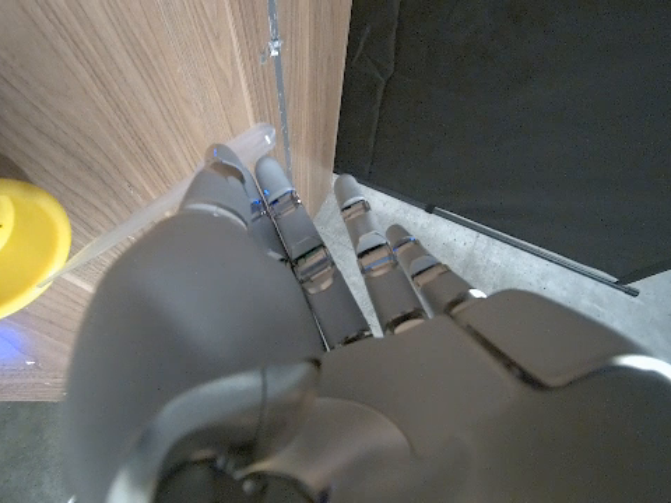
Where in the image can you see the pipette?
(134, 222)

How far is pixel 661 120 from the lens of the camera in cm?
55.7

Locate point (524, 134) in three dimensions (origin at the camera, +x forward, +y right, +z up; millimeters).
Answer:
(677, 386, 220)

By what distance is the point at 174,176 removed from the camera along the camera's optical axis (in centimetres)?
33.9

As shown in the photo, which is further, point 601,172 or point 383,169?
point 383,169

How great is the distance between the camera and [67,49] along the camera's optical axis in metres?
0.196

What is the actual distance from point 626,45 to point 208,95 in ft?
1.977

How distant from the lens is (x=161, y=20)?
0.821ft

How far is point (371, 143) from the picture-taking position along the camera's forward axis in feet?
2.898

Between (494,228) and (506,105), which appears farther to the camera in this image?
(494,228)

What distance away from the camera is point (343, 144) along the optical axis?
0.942 meters

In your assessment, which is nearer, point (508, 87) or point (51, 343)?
point (51, 343)

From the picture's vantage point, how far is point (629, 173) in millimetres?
651

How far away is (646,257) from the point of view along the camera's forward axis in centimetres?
79.7

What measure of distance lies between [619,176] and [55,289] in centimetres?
92.0

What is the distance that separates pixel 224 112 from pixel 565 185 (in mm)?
735

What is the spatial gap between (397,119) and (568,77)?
12.86 inches

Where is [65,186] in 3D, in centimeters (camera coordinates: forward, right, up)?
(22.8, -21.1, 4.6)
